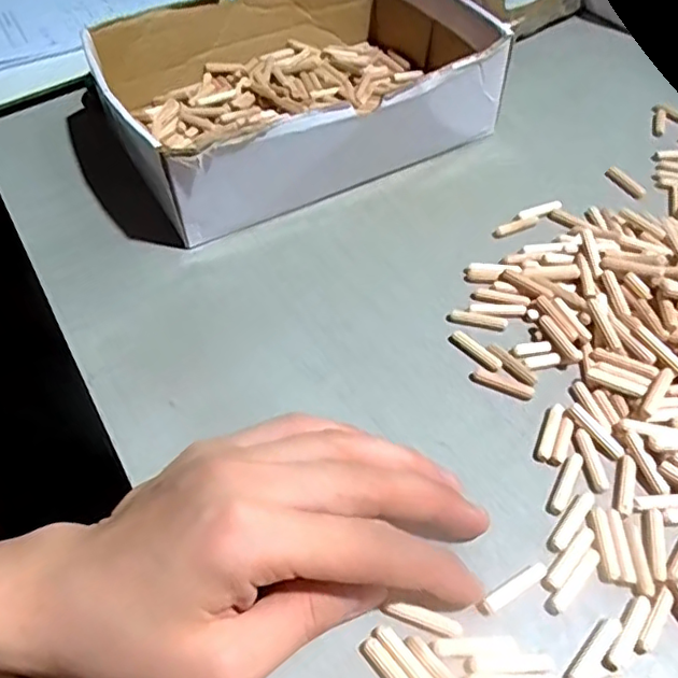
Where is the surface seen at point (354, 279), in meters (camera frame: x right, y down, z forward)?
(0.009, -0.033, 0.342)

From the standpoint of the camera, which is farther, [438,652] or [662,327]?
[662,327]

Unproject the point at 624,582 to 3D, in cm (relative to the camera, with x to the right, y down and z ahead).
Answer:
(10.9, 9.3, 23.8)

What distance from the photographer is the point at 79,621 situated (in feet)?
0.676

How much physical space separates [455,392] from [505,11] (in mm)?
337

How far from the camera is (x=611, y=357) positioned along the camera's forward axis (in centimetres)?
29.6

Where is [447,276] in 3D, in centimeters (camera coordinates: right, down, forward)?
(6.0, -3.5, 34.7)

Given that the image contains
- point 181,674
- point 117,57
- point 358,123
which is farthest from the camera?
point 117,57

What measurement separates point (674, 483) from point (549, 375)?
0.072 meters

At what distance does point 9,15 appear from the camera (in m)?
0.514

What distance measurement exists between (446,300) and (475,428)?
79 mm

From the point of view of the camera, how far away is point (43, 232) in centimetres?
37.1

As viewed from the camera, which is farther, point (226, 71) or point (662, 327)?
point (226, 71)

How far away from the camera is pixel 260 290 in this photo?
337 millimetres

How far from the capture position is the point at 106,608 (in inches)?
7.98

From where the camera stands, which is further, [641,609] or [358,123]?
[358,123]

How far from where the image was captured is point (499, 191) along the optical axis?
15.52 inches

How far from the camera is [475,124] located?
415 mm

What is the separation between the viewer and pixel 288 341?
1.034ft

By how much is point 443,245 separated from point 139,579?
244 mm

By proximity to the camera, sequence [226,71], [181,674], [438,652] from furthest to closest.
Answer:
[226,71], [438,652], [181,674]

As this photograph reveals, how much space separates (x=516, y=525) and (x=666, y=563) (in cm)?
5.7

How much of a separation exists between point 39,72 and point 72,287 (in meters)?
0.243
